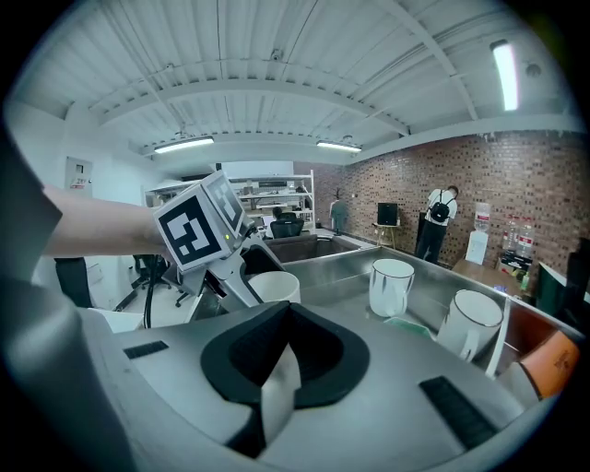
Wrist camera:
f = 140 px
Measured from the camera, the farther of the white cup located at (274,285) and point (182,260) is the white cup located at (274,285).
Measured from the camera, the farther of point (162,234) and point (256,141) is point (256,141).
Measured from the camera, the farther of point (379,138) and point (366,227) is point (366,227).
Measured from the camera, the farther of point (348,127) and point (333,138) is point (333,138).
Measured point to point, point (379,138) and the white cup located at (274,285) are 4.13 m apart.
